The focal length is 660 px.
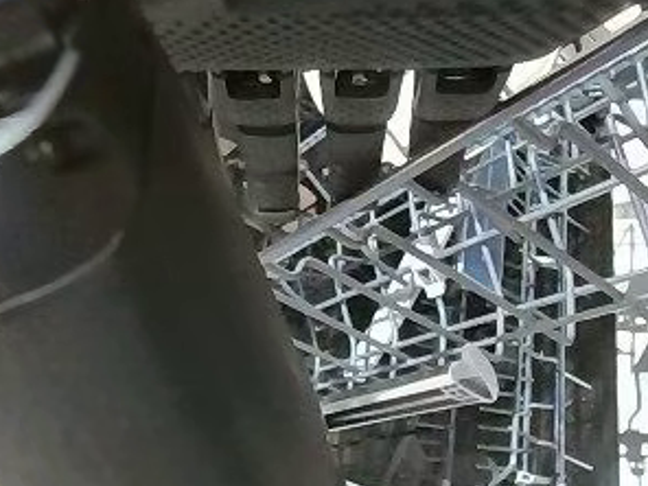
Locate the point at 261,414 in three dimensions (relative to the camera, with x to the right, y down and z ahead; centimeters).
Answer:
(-0.6, 1.7, 6.4)

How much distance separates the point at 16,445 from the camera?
0.186 feet

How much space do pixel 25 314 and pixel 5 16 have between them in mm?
22

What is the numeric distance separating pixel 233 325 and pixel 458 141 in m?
0.108

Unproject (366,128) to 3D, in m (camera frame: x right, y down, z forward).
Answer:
(0.009, -0.026, 0.161)

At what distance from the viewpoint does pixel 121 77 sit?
0.053 m

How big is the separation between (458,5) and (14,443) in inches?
2.22

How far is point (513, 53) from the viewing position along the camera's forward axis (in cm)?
7.8

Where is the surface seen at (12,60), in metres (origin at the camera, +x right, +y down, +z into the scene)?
(-0.023, -0.013, 0.050)

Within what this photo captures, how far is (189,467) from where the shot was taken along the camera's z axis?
6.1 cm

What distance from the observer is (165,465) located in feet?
0.195

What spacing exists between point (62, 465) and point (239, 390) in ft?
0.057

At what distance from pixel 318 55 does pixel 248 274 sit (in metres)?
0.028

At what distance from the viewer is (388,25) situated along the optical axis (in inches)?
2.72

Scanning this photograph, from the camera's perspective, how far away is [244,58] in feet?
0.254

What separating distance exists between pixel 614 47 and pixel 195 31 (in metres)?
0.116

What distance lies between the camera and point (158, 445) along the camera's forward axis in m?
0.059

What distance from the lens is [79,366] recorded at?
0.054 m
